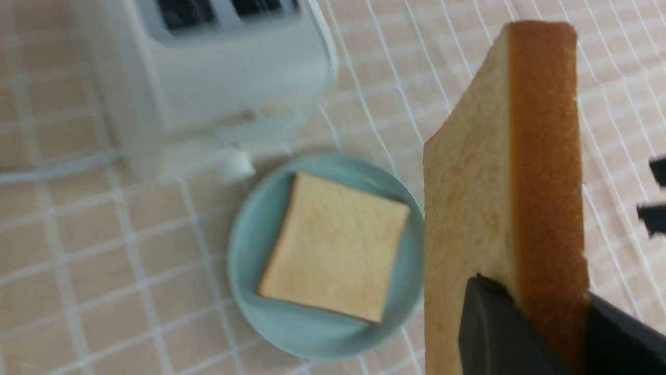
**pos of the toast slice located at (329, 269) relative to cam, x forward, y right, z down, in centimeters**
39.7, -0.6, 6.4

